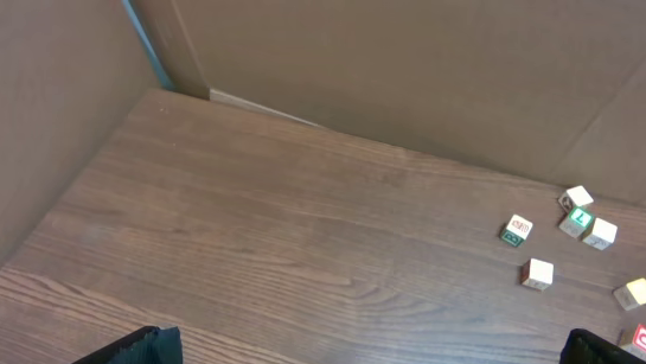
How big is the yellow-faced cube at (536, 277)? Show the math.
Actual span: about 3.9 cm
Opposite edges: (533, 288), (542, 261)
Span in the image = sqrt((542 - 533)^2 + (288 - 261)^2) = 28 px
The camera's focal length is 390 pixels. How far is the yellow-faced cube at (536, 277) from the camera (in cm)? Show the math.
Depth = focal length * actual span / span in the image = 390 * 3.9 / 28 = 54.3 cm
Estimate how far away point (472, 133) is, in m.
0.60
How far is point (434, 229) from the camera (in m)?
0.58
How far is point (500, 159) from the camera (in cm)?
62.9
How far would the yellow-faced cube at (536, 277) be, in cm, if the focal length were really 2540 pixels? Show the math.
Depth = focal length * actual span / span in the image = 2540 * 3.9 / 28 = 353.8 cm
